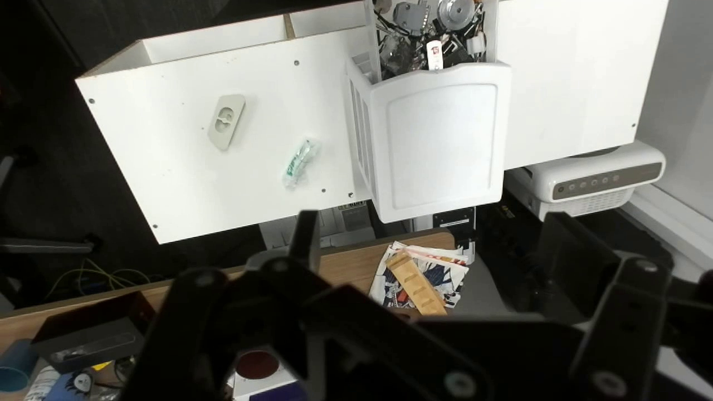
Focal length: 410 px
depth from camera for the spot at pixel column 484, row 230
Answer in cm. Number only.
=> 150.7
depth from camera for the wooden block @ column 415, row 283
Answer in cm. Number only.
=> 83.6
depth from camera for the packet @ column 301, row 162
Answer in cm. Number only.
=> 67.6
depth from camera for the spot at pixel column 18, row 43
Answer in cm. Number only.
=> 115.7
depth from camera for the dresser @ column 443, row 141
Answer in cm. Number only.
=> 49.6
